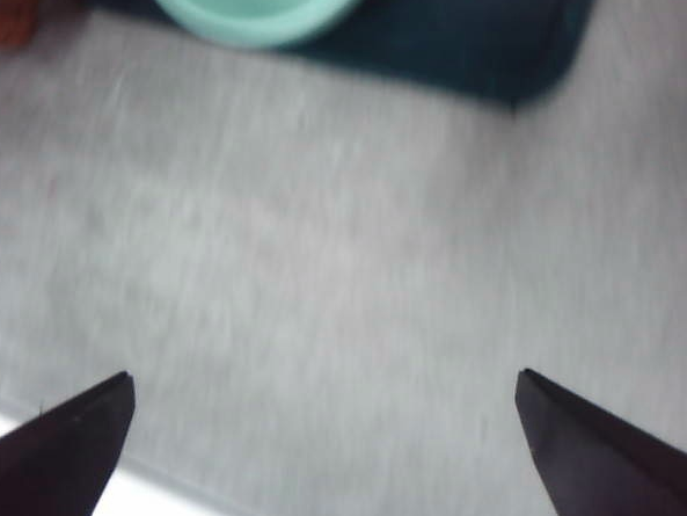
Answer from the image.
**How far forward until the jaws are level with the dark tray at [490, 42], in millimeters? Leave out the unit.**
157

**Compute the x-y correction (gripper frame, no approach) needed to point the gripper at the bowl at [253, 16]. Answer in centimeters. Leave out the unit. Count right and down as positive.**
-3.2, -8.9

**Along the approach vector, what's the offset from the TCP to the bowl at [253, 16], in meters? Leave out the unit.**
0.146

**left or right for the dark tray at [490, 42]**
right

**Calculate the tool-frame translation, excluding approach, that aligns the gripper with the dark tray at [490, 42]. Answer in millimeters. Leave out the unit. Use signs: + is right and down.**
75, -79

